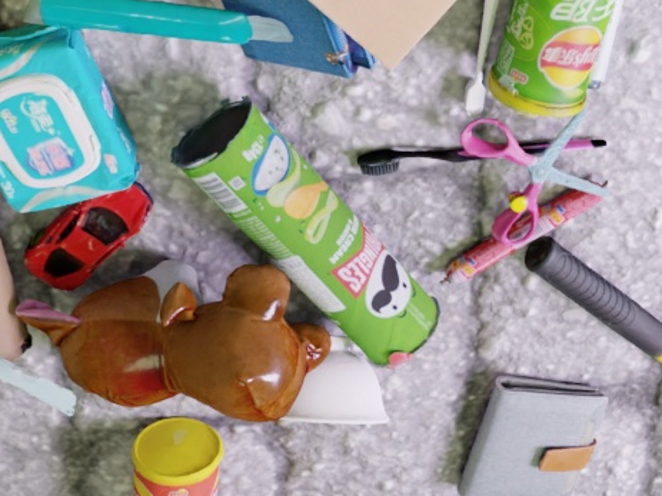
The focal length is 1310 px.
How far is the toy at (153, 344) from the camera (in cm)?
95.1
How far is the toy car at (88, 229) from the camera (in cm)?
95.6
